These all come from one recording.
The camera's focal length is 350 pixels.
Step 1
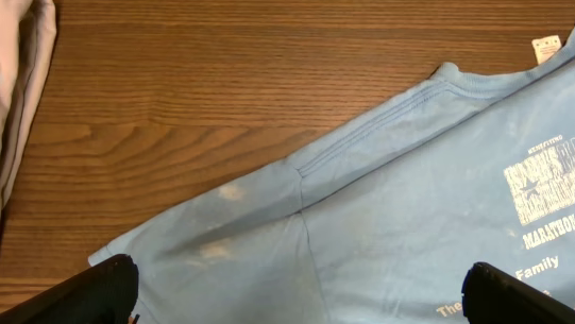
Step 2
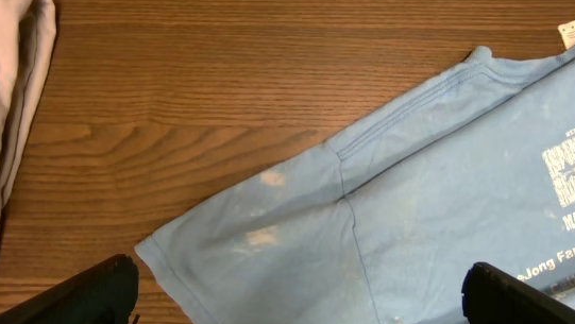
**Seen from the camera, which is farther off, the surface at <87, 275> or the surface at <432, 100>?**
surface at <432, 100>

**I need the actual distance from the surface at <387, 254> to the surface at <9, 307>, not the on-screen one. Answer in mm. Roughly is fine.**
297

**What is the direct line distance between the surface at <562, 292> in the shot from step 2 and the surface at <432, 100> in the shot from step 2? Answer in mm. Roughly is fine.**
192

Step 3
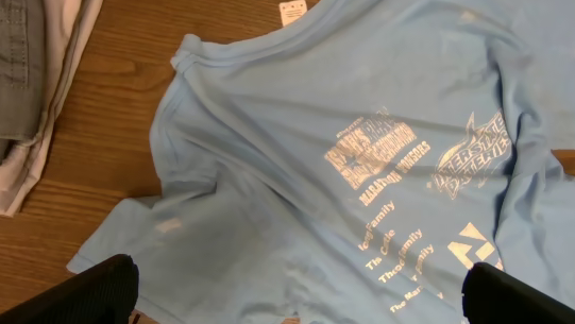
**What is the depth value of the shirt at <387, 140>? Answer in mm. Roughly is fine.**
343

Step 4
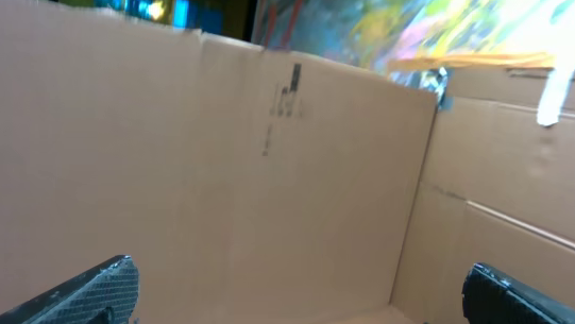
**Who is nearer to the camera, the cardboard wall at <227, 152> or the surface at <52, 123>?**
surface at <52, 123>

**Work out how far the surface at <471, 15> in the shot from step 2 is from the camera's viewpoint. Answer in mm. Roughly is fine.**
296

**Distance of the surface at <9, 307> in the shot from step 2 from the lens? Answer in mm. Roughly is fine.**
277

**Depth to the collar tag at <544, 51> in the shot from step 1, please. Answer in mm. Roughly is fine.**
297

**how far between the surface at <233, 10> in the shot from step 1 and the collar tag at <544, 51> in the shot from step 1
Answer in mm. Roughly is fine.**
283

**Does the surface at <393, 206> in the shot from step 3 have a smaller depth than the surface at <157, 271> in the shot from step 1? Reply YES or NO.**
NO

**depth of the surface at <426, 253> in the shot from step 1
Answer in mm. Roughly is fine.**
282

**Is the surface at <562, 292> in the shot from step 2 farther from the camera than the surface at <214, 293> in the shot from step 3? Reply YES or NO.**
NO

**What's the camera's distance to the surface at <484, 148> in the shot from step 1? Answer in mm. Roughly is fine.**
289

